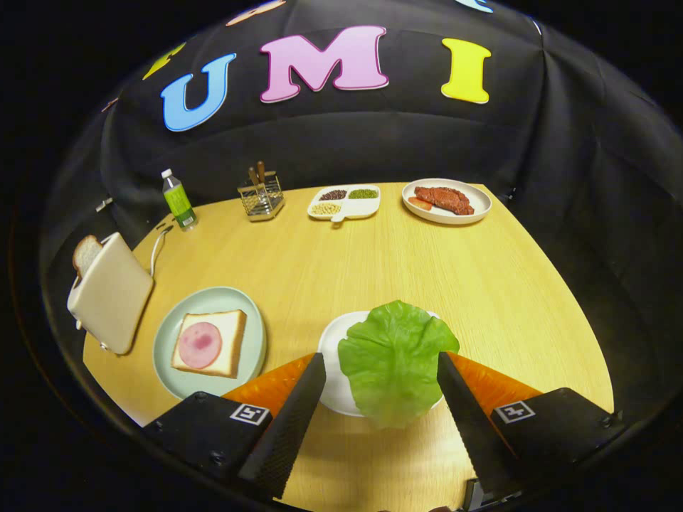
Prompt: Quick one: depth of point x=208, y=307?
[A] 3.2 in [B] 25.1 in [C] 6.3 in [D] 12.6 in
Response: D

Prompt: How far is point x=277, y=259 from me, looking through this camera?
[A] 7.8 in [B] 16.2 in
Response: B

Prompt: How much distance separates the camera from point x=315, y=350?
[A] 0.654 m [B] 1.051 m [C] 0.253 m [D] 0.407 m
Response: C

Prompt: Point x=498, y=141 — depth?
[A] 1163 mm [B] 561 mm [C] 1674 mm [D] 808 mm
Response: B

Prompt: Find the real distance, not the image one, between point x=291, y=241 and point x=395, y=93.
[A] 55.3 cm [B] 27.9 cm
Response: A

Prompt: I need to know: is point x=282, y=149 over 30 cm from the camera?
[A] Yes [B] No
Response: A

